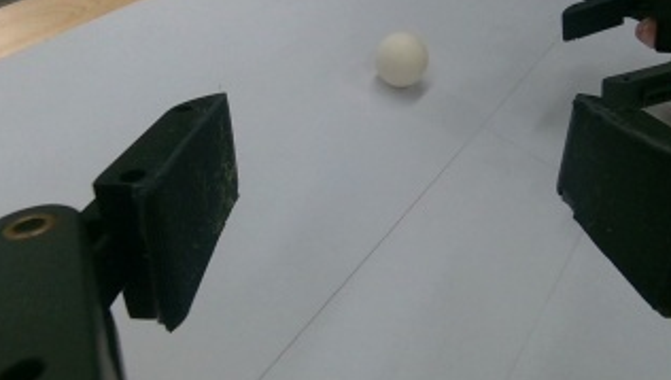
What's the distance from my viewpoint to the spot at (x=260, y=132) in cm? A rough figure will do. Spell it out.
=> Thirty-one centimetres
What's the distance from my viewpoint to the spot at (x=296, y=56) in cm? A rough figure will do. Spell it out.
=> Thirty-six centimetres
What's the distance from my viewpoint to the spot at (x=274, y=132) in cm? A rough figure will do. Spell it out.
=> Thirty-one centimetres
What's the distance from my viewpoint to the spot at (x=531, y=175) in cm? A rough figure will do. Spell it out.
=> Thirty centimetres
